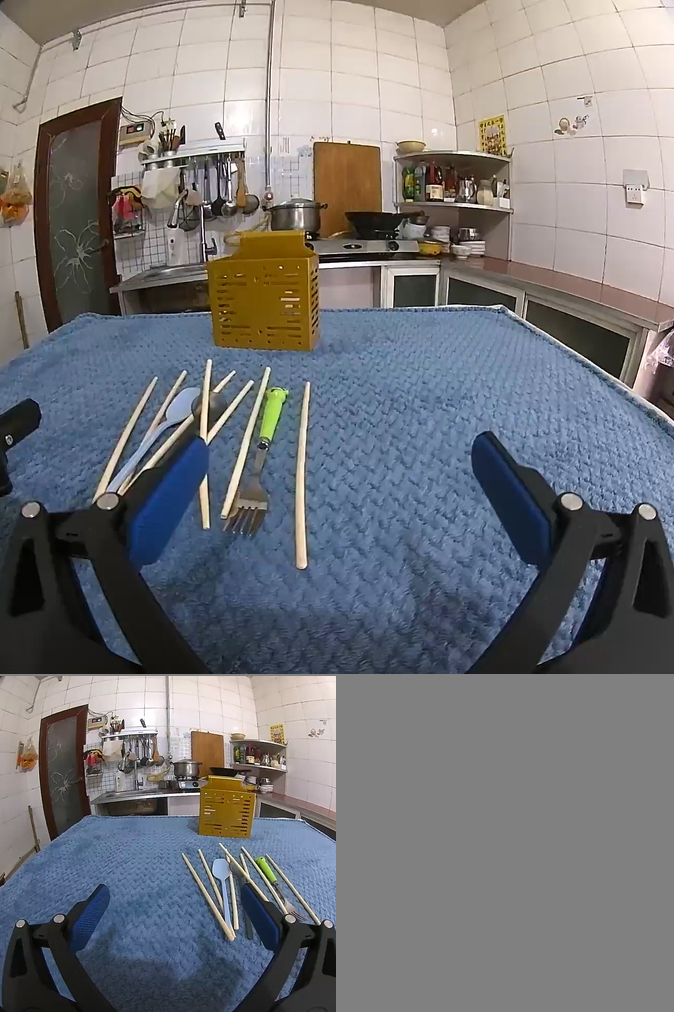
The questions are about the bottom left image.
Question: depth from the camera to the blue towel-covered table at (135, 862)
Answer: It's about 32.4 centimetres away.

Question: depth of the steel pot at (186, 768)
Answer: It's about 133.2 centimetres away.

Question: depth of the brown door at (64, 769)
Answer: It's about 141.1 centimetres away.

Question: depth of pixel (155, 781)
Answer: It's about 164.5 centimetres away.

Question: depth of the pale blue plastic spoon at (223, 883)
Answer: It's about 25.1 centimetres away.

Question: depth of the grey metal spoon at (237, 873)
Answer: It's about 26.2 centimetres away.

